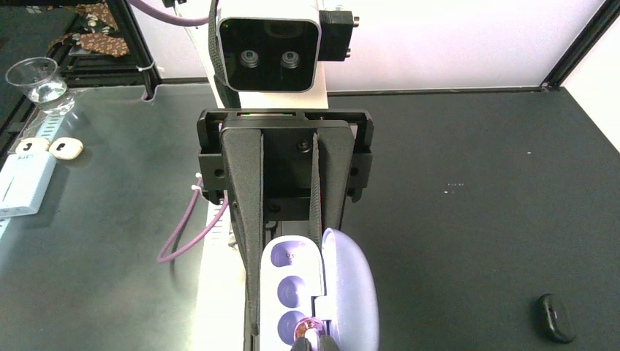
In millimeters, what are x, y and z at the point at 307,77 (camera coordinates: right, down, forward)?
(0, -47, 152)

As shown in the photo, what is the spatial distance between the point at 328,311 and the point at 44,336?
1.678 feet

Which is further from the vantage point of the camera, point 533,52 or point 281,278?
point 533,52

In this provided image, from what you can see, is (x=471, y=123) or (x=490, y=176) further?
(x=471, y=123)

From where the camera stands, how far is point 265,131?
0.532 ft

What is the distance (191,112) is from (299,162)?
23.29 inches

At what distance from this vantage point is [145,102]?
0.71 metres

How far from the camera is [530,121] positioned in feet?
2.34

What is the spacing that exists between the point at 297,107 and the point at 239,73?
1.71 inches

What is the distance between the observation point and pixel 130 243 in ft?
1.69

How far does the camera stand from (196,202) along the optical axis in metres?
0.56

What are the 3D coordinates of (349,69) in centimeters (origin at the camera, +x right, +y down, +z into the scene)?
(10.2, -25.6, 75.3)

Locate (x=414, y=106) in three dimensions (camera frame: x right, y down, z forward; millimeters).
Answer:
(251, -162, 730)

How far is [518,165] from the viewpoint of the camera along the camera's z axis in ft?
2.09

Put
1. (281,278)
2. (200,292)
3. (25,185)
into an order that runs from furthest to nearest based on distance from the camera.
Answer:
(25,185)
(200,292)
(281,278)

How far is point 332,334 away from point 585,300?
57.5cm

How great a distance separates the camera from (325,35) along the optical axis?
0.466 feet

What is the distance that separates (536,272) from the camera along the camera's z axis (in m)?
0.51

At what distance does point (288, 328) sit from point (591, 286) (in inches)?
23.63

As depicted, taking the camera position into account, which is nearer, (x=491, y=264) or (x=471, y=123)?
(x=491, y=264)

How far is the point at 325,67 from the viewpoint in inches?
29.37

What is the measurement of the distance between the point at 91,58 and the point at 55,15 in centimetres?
28.2

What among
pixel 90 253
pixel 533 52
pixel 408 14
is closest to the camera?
pixel 90 253
